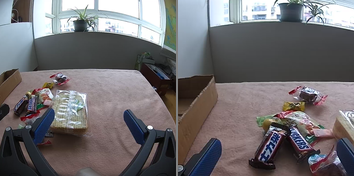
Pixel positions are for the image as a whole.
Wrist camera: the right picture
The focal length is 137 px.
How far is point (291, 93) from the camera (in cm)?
33.9
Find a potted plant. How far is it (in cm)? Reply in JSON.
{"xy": [291, 9], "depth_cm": 67.0}
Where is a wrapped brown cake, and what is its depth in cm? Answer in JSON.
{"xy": [335, 172], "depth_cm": 14.3}
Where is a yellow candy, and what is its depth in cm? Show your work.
Pixel: (293, 106)
Edge pixels: (282, 106), (304, 106)
Apparent size = 304 − 282 = 22 px
True size ≈ 4.9 cm
Distance from the camera = focal length × true size ÷ apparent size = 137 × 4.9 ÷ 22 = 30.5 cm
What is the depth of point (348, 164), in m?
0.079
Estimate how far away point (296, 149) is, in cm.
19.2
